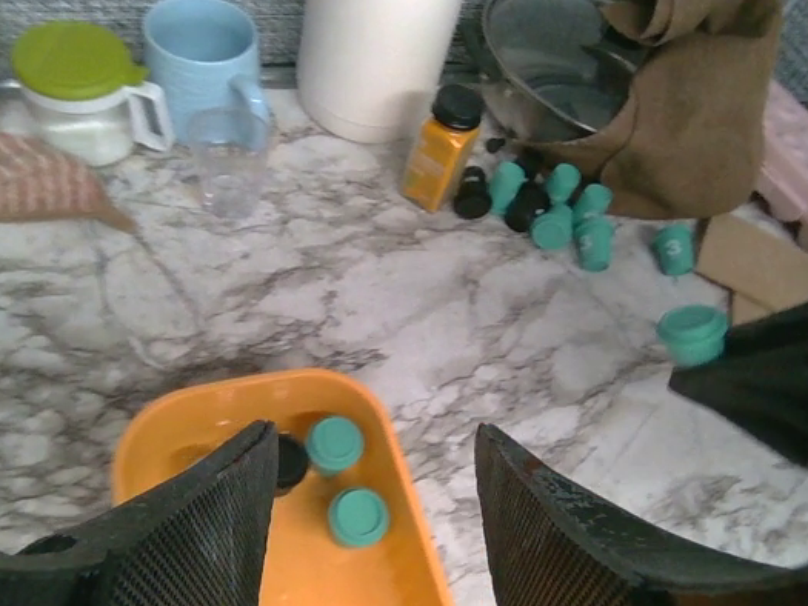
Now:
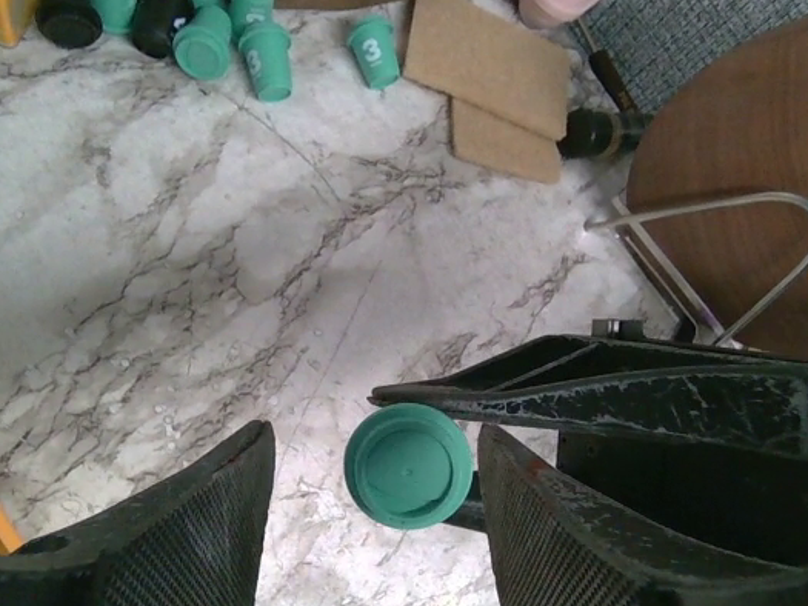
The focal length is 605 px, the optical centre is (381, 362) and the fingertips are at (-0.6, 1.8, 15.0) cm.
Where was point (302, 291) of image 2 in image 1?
[597, 406]
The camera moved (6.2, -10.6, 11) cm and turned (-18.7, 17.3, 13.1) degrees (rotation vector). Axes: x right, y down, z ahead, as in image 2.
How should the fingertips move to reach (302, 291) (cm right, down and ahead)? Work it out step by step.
In image 1: (597, 406)
Lens distortion: small
Without the rotation = (597, 406) rotated by (18.7, -17.3, -13.1) degrees = (392, 179)
Disparity in y = 179 - 291 = -112 px
Pixels from centre = 179 - 362 = -183 px
Depth = (focal length * move down - pixels from centre * move ahead) / disparity = (605 * (-10.6) - (-183) * 11) / (-112) = (-6413 - (-2013)) / (-112) = -4400 / (-112) = 39.3 cm
Right of the camera = (x - centre x) * depth / focal length = (302 - 381) * 39.3 / 605 = -5.1 cm
Down from the camera = (y - centre y) * depth / focal length = (291 - 362) * 39.3 / 605 = -4.6 cm
Offset = (right, down, depth) - fingertips = (-5.1, -4.6, 39.3) - (-0.6, 1.8, 15.0) = (-4.5, -6.4, 24.3) cm
If I closed now, would that point be between the fingertips? no
